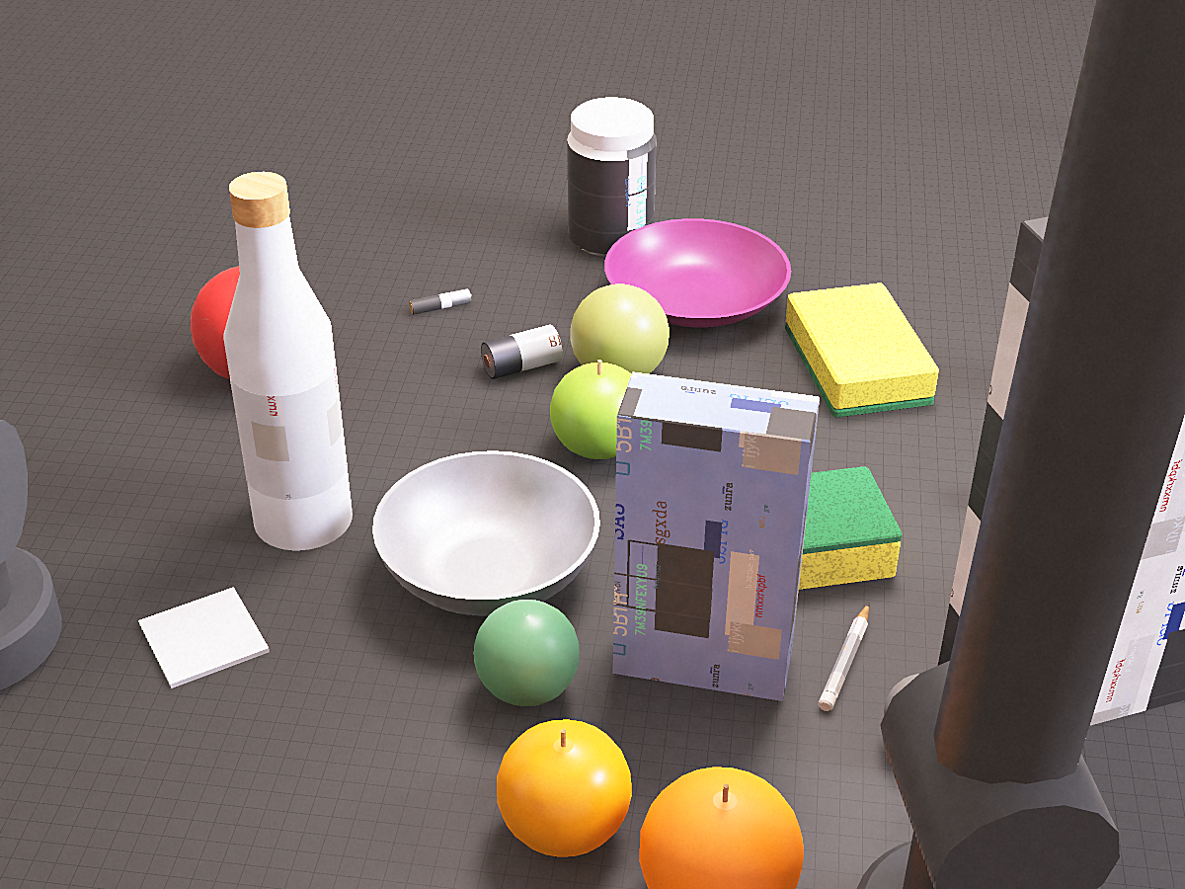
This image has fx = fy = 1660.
- What's the range from the camera to the spot at pixel (442, 509)?
- ~1.00 m
- How distant is the spot at pixel (954, 870) from the bottle @ (283, 378)?
- ~0.46 m
- How far back from the lens is the ball @ (526, 653)?
- ~0.86 m
- What's the distance from my viewpoint to the spot at pixel (77, 693)?
- ~0.90 m
- Where along the depth axis is the tile @ (202, 637), counting from the camera?
- ~0.93 m
- Which is closest to the camera between the spot at pixel (1149, 120) and the bottle @ (283, 378)?
- the spot at pixel (1149, 120)
